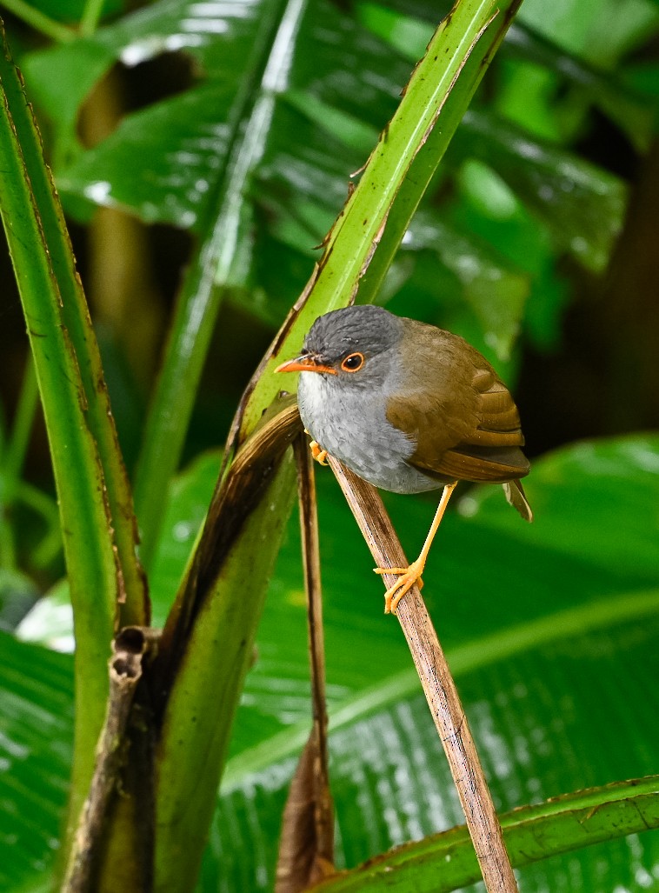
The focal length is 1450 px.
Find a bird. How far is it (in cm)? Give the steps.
Position in the image: (407, 411)
Opposite edges: (314, 323), (530, 519)
Span in pixels = √((530 - 314)² + (519 - 323)²) = 292 px
Real span ≈ 9.0 cm
Depth = focal length · real span / span in pixels = 1450 · 9.0 / 292 = 44.7 cm
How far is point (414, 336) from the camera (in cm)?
45.0
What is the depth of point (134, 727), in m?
0.424
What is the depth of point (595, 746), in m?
0.568
